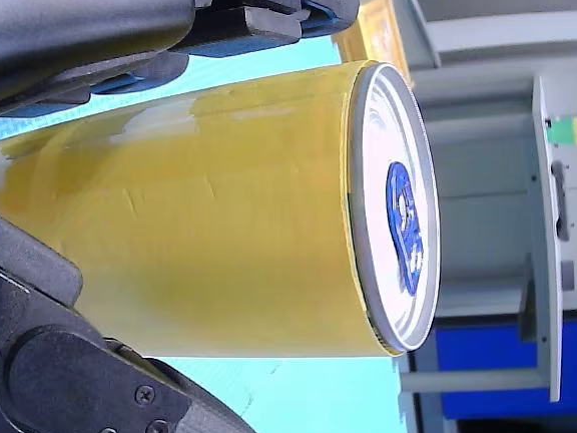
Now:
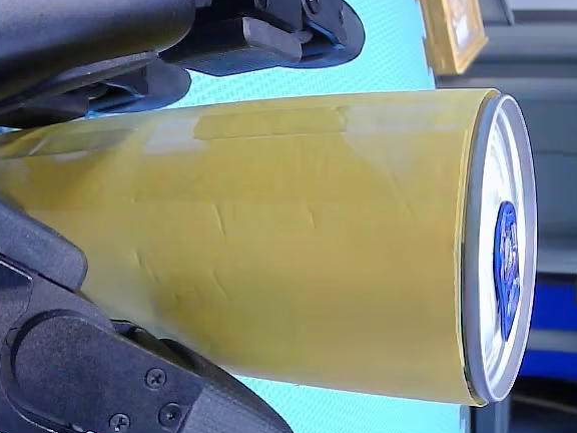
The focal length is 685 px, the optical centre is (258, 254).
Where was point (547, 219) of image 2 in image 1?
[483, 258]
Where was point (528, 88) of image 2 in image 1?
[459, 129]
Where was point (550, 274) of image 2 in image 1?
[492, 315]
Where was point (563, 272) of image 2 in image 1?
[504, 312]
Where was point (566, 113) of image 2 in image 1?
[498, 152]
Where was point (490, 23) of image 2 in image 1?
[416, 68]
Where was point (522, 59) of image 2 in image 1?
[450, 102]
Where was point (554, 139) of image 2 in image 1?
[487, 180]
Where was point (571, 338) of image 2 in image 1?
[517, 374]
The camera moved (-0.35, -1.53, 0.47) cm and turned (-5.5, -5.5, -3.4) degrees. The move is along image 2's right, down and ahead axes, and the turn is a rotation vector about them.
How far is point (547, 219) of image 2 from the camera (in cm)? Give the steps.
Same point in image 1: (483, 258)
Lens distortion: too large to triangulate
Depth ~ 224.6 cm
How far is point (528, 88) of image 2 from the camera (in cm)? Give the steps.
Same point in image 1: (459, 129)
Lens distortion: too large to triangulate
Depth ~ 144.3 cm
